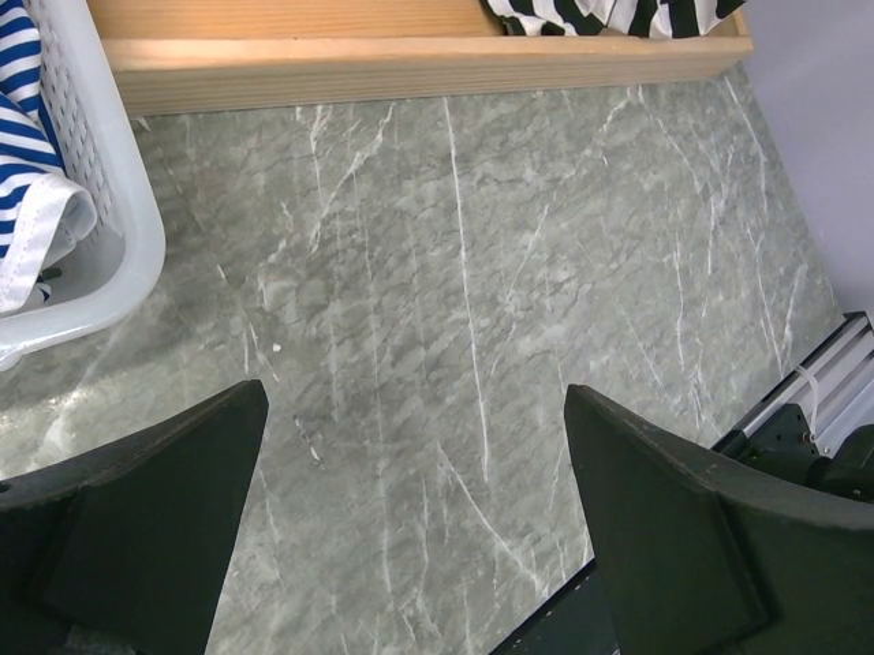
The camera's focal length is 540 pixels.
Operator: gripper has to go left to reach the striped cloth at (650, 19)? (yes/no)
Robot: No.
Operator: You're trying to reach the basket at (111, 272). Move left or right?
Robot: Left.
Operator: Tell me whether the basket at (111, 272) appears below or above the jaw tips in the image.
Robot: Above.
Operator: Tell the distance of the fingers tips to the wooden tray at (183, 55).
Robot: Around 242mm.
